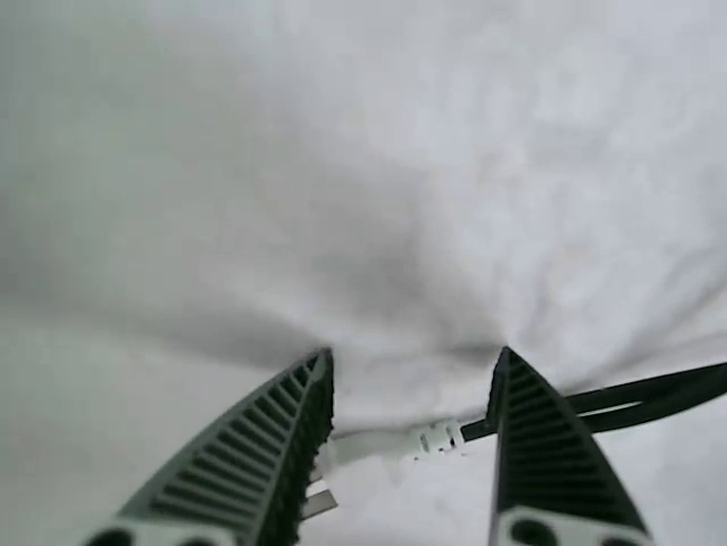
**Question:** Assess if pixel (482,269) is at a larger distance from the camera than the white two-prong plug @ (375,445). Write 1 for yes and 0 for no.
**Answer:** 0

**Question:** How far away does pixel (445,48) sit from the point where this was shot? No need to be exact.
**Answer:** The depth is 8 cm.

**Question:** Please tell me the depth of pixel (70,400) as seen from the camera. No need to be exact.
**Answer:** 13 cm, roughly.

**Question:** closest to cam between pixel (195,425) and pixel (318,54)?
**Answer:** Pixel (318,54) is nearer the lens.

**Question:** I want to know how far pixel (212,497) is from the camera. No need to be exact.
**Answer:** 8 cm.

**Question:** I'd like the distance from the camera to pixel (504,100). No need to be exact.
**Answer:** It's roughly 8 cm from the lens.

